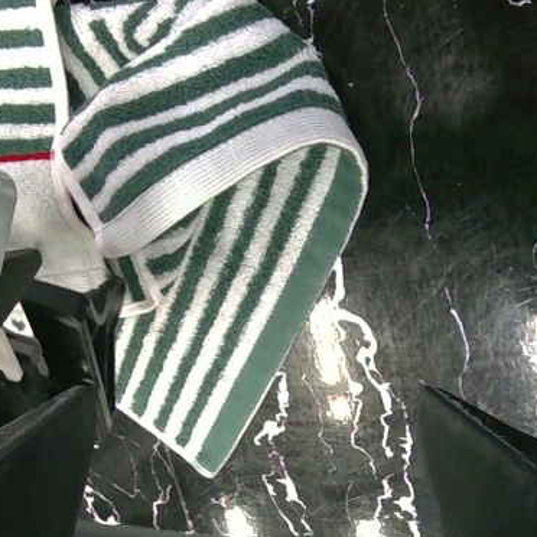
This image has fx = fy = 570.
**Forward gap along the tool axis between gripper tips and the striped towel located at (208,162) (mm)? Return JSON.**
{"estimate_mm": 104}

**Does the end effector need a leftward or rightward shift to align with the striped towel located at (208,162)? Return JSON.**
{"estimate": "left"}

